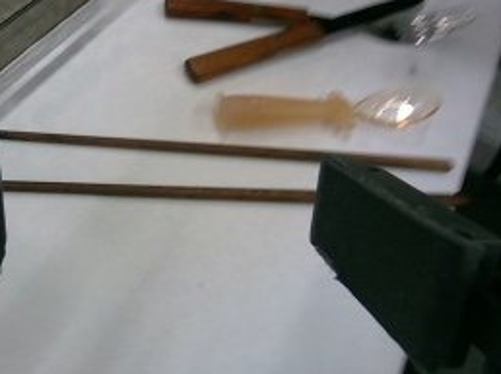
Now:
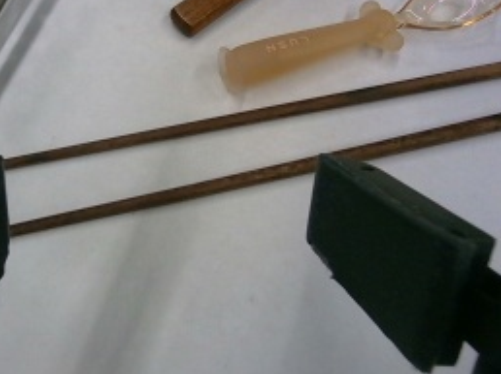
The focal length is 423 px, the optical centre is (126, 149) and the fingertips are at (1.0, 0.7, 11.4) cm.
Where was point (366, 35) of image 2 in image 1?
[328, 112]
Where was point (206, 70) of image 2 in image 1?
[203, 110]
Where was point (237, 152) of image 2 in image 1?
[214, 172]
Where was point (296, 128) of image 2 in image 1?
[262, 167]
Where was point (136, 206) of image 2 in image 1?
[124, 192]
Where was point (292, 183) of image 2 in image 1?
[249, 205]
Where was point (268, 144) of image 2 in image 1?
[240, 173]
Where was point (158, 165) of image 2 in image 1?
[149, 166]
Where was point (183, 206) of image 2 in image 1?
[162, 202]
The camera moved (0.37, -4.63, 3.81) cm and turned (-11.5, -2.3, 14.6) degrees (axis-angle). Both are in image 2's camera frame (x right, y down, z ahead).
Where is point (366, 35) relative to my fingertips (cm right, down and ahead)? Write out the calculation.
In image 1: (328, 112)
Lens distortion: small
Without the rotation = (328, 112) rotated by (11.5, 2.3, -14.6) degrees = (332, -34)
Shift in y = -34 − 35 = -69 px
Pixels from centre = -34 − 149 = -183 px
Depth = (focal length × move down − pixels from centre × move ahead) / shift = (423 × (-4.63) − (-183) × 3.81) / (-69) = (-1958.49 − (-697.23)) / (-69) = -1261.26 / (-69) = 18.3 cm
Right of the camera = (x − centre x) × depth / focal length = (366 − 126) × 18.3 / 423 = 10.4 cm
Down from the camera = (y − centre y) × depth / focal length = (35 − 149) × 18.3 / 423 = -4.9 cm
Offset = (right, down, depth) − fingertips = (10.4, -4.9, 18.3) − (1.0, 0.7, 11.4) = (9.4, -5.6, 6.9) cm
Between the fingers? no
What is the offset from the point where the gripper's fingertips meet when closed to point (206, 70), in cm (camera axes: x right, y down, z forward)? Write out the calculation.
In image 1: (203, 110)
Lens distortion: small
Without the rotation = (203, 110) rotated by (11.5, 2.3, -14.6) degrees = (200, 0)
Shift in y = 0 − 70 = -70 px
Pixels from centre = 0 − 149 = -149 px
Depth = (focal length × move down − pixels from centre × move ahead) / shift = (423 × (-4.63) − (-149) × 3.81) / (-70) = (-1958.49 − (-567.69)) / (-70) = -1390.8 / (-70) = 19.9 cm
Right of the camera = (x − centre x) × depth / focal length = (206 − 126) × 19.9 / 423 = 3.8 cm
Down from the camera = (y − centre y) × depth / focal length = (70 − 149) × 19.9 / 423 = -3.7 cm
Offset = (right, down, depth) − fingertips = (3.8, -3.7, 19.9) − (1.0, 0.7, 11.4) = (2.8, -4.4, 8.5) cm
Between the fingers? no
